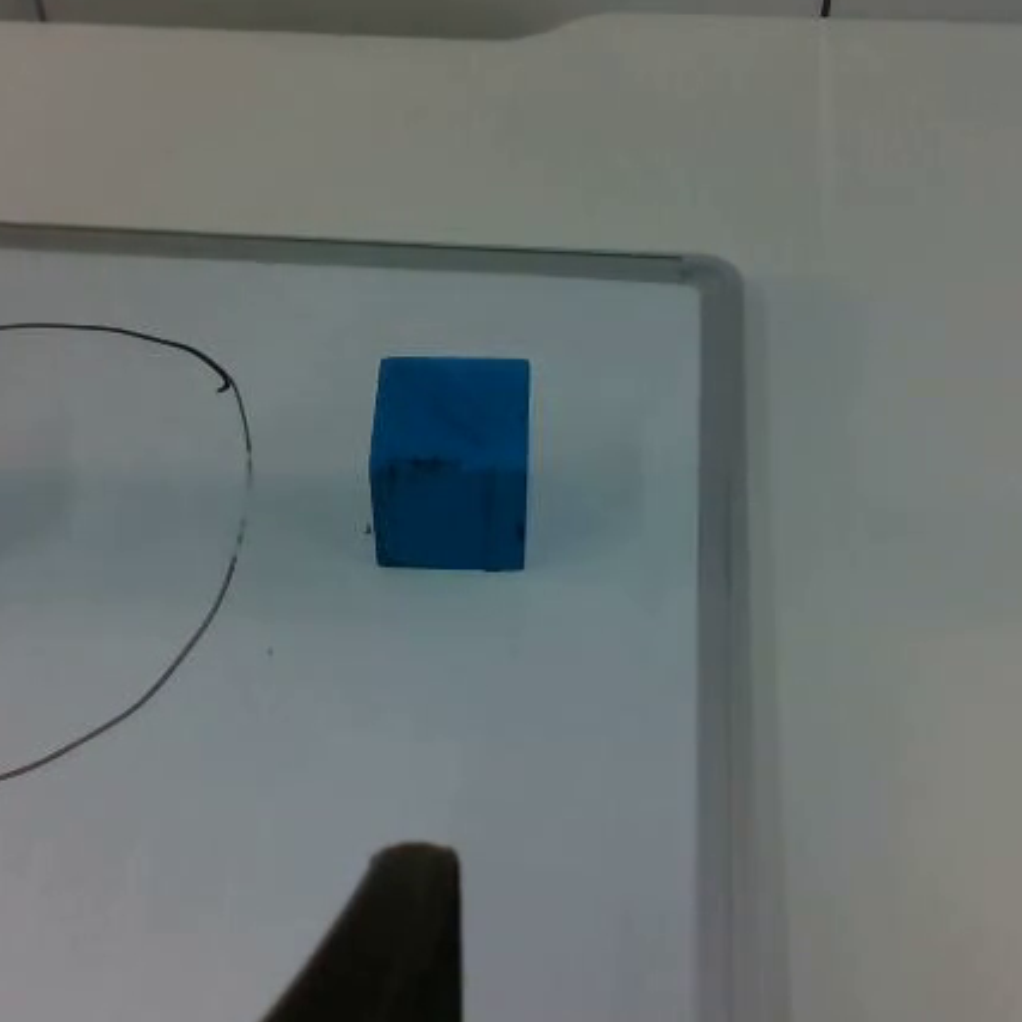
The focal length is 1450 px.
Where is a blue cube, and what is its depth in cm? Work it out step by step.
Pixel: (453, 415)
Endpoints: (445, 569), (452, 361)
Size in pixels = √((452 − 445)² + (569 − 361)²) = 208 px
True size ≈ 6.7 cm
Depth = focal length × true size / size in pixels = 1450 × 6.7 / 208 = 46.7 cm
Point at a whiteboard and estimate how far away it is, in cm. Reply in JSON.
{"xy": [96, 917], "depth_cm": 39.5}
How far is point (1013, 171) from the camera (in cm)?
62.6
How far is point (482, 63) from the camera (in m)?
0.688
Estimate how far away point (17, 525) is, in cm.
49.0
